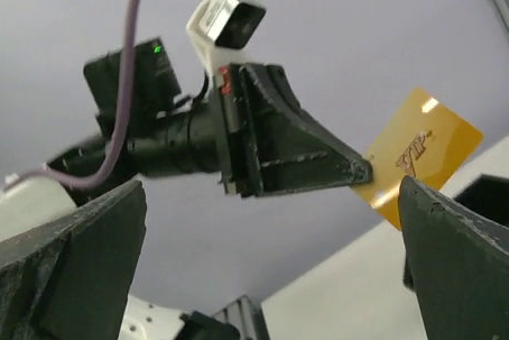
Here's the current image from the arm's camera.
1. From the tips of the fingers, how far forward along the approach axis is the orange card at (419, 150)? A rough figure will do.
9 centimetres
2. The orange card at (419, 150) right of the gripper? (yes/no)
yes
